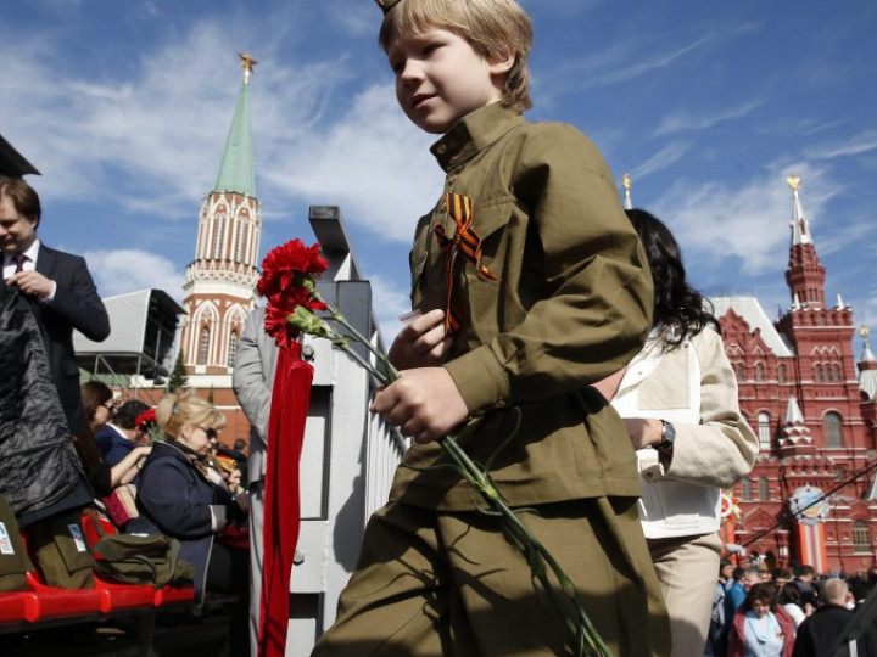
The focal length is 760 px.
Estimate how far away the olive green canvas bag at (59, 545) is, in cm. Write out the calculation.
Endpoints: (59, 514), (76, 589)
Physical span ≈ 29.1 cm
Span in the image = √((76 - 59)² + (589 - 514)²) = 77 px
Distance from the camera = focal length × physical span / span in the image = 760 × 29.1 / 77 = 287.2 cm
